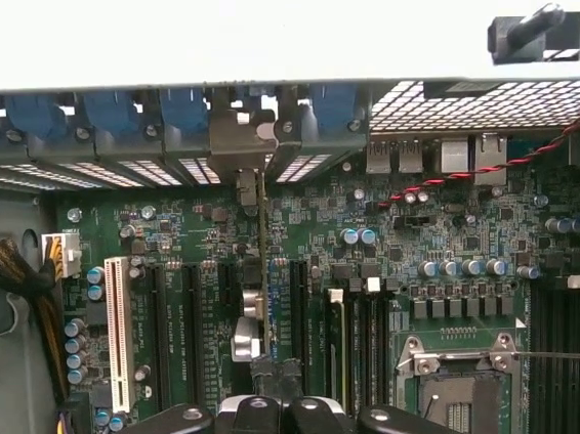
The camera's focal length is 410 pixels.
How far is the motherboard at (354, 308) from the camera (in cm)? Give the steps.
Actual span ≈ 27.4 cm
Opposite edges: (65, 319), (530, 302)
Span in pixels = √((530 - 65)² + (319 - 302)²) = 465 px
Distance from the camera = focal length × actual span / span in pixels = 410 × 27.4 / 465 = 24.2 cm
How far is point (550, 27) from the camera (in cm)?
7.5
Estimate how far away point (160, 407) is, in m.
0.233
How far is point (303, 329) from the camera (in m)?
0.232
